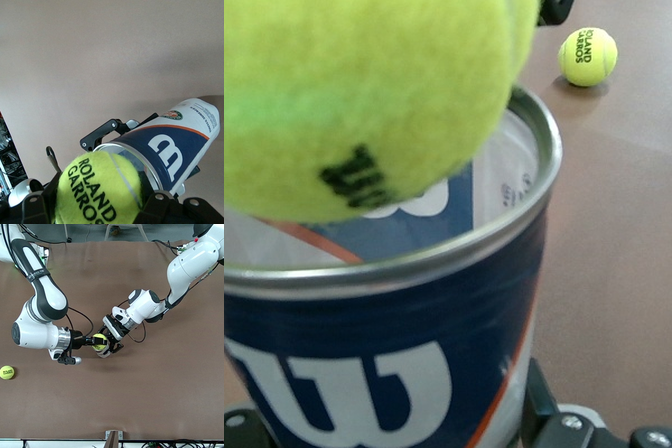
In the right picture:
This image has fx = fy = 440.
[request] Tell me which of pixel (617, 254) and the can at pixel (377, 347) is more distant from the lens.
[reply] It would be pixel (617, 254).
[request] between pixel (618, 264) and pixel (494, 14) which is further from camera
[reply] Looks like pixel (618, 264).
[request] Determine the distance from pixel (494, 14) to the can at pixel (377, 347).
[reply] It's about 5.5 cm.
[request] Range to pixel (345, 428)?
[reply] Approximately 8.4 cm.
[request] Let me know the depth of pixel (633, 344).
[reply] Maybe 27.7 cm.
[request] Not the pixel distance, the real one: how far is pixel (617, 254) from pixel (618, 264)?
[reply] About 0.9 cm.
